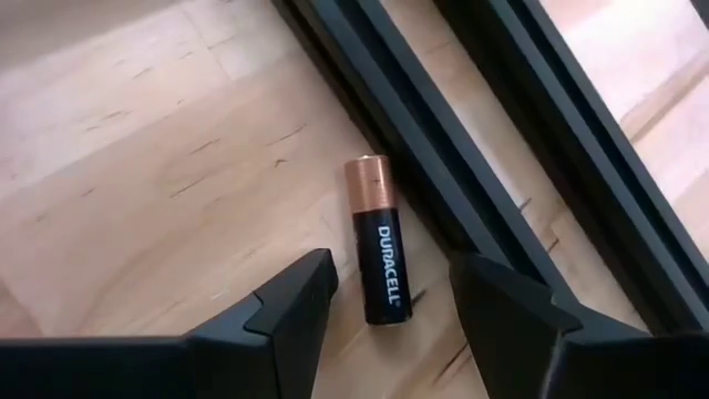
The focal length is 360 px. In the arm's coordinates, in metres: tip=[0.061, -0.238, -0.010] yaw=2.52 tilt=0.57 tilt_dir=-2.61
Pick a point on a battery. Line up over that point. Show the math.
Battery: pixel (378, 255)
Where the gripper would land: (396, 259)
Gap right in the picture ≈ -0.008 m
Gap up in the picture ≈ 0.001 m
Picture right, in the arm's axes = (cos(yaw), sin(yaw)) = (cos(2.52), sin(2.52)) = (-0.813, 0.582)
Picture up, in the arm's axes = (-sin(yaw), cos(yaw)) = (-0.582, -0.813)
Move = gap right × picture right + gap up × picture up = -0.008 × (-0.813, 0.582) + 0.001 × (-0.582, -0.813) = (0.006, -0.005) m
Target = tip + move = (0.061, -0.238) + (0.006, -0.005) = (0.067, -0.243) m
Distance to move = √(0.006² + (-0.005)²) = 0.008 m
Already lined up (within 0.02 m)? 0.008 < 0.02, so yes
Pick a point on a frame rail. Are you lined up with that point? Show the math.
Frame rail: pixel (444, 166)
Where the gripper would land: (396, 259)
Gap right in the picture ≈ 0.012 m
Gap up in the picture ≈ 0.027 m
Picture right, in the arm's axes = (cos(yaw), sin(yaw)) = (cos(2.52), sin(2.52)) = (-0.813, 0.582)
Picture up, in the arm's axes = (-sin(yaw), cos(yaw)) = (-0.582, -0.813)
Move = gap right × picture right + gap up × picture up = 0.012 × (-0.813, 0.582) + 0.027 × (-0.582, -0.813) = (-0.025, -0.015) m
Target = tip + move = (0.061, -0.238) + (-0.025, -0.015) = (0.036, -0.253) m
Distance to move = √((-0.025)² + (-0.015)²) = 0.029 m
Lined up (within 0.02 m)? 0.029 ≥ 0.02, so no
